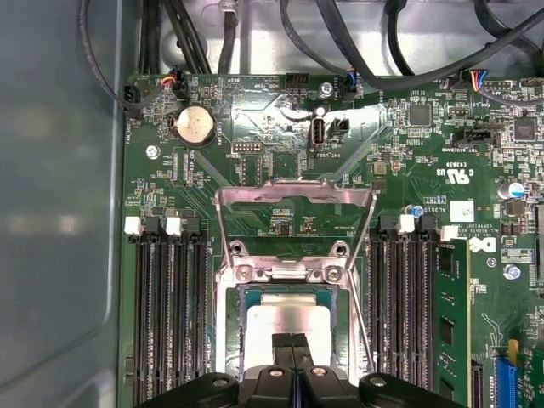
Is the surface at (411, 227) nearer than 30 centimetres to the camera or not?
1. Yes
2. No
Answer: 1. Yes
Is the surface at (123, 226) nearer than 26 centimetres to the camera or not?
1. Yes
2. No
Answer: 1. Yes
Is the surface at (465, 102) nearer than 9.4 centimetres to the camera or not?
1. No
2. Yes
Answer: 1. No
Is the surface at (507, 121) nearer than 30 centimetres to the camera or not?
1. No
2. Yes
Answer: 2. Yes
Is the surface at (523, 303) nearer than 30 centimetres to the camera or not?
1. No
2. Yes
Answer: 2. Yes
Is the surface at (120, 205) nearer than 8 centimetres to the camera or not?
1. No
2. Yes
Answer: 1. No
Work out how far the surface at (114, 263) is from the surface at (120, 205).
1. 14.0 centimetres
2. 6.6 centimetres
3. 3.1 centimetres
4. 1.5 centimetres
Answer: 3. 3.1 centimetres
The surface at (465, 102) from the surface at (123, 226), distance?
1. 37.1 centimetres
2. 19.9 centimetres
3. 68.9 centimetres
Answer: 2. 19.9 centimetres
